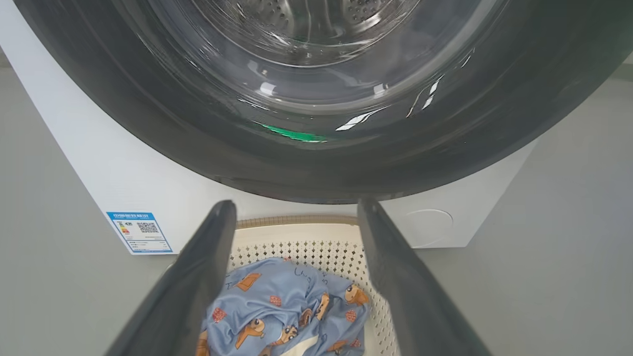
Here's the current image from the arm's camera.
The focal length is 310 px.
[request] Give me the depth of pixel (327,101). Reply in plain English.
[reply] From the lens, pixel (327,101) is about 33.9cm away.
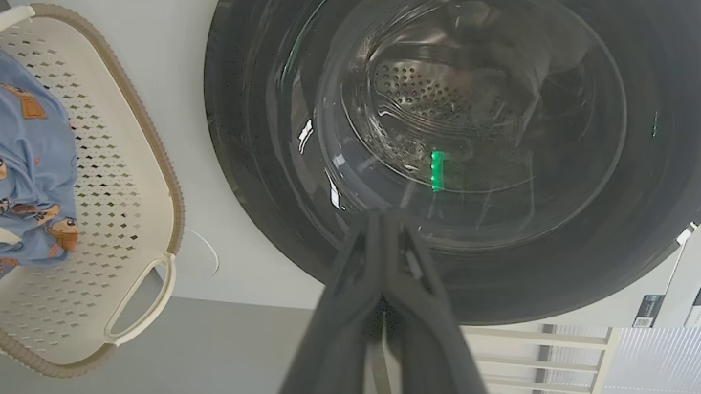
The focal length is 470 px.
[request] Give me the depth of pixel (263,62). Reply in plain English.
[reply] From the lens, pixel (263,62) is about 40.9cm away.
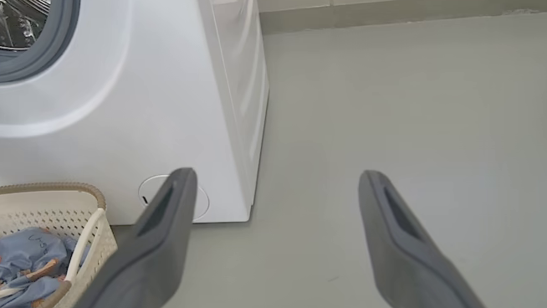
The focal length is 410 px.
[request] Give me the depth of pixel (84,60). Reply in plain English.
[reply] From the lens, pixel (84,60) is about 48.1cm away.
